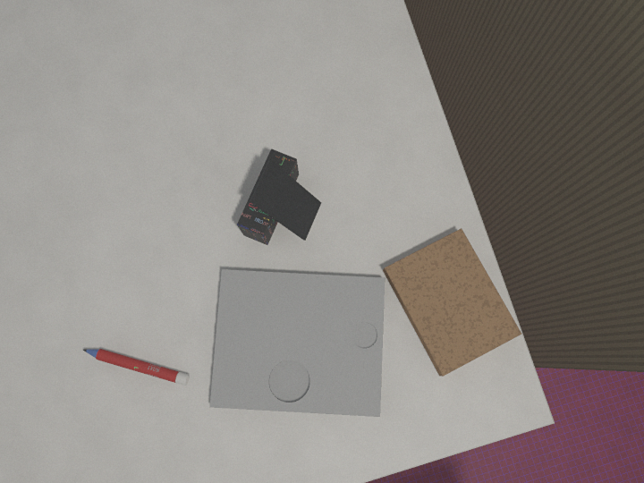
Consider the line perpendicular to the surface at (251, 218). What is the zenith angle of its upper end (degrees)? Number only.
0
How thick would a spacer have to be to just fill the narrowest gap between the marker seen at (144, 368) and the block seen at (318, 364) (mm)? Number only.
31
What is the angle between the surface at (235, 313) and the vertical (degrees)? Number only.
90
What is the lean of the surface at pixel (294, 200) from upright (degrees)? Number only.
32
